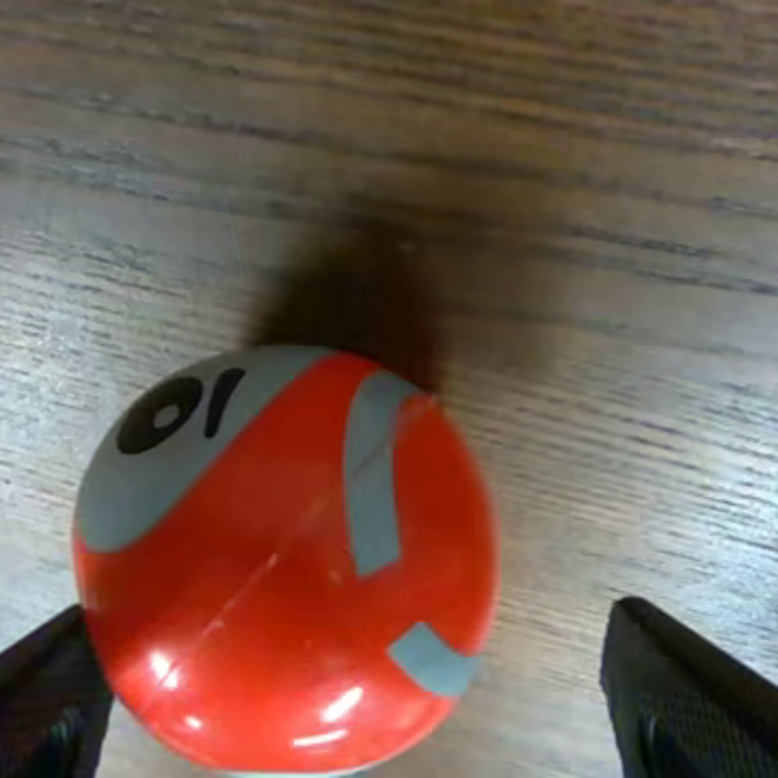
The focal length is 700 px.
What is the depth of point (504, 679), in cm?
15.1
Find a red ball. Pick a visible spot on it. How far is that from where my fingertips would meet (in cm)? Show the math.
Where the fingertips would meet: pixel (357, 638), depth ≈ 9.5 cm
Red ball: pixel (288, 543), depth ≈ 8.2 cm
Ahead = object depth - fingertip depth = 8.2 - 9.5 = -1.3 cm
Right of the fingertips ≈ -0.8 cm
Down from the fingertips ≈ -1.6 cm
Distance = √(ahead² + right² + down²) = √((-1.3)² + (-0.8)² + (-1.6)²) = 2.2 cm
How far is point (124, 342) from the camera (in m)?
0.12
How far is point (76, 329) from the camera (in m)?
0.12
